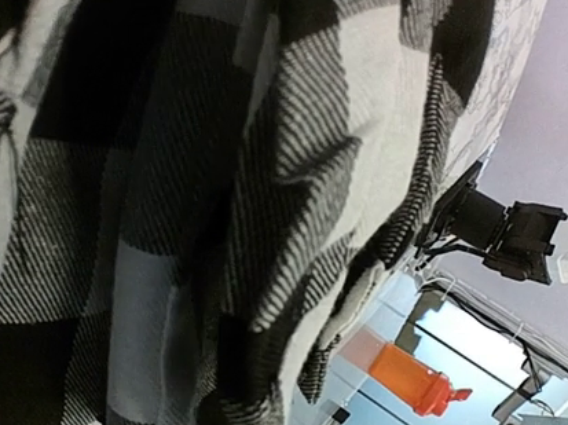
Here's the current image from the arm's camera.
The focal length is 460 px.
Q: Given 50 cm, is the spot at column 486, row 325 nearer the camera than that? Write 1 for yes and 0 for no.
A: 0
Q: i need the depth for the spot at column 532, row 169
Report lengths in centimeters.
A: 66.8 cm
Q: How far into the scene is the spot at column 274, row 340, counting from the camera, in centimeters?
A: 6.9 cm
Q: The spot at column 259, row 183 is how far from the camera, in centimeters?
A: 6.2 cm
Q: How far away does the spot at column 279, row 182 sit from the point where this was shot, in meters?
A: 0.061 m
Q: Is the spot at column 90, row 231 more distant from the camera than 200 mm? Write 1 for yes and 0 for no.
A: 0
